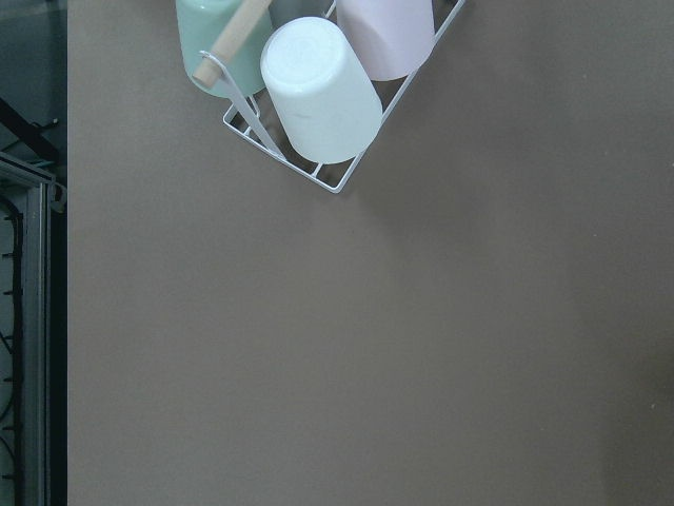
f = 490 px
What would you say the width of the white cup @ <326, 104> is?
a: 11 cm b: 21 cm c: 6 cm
c
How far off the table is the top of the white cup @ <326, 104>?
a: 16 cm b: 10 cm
a
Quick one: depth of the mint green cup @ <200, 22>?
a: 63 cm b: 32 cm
b
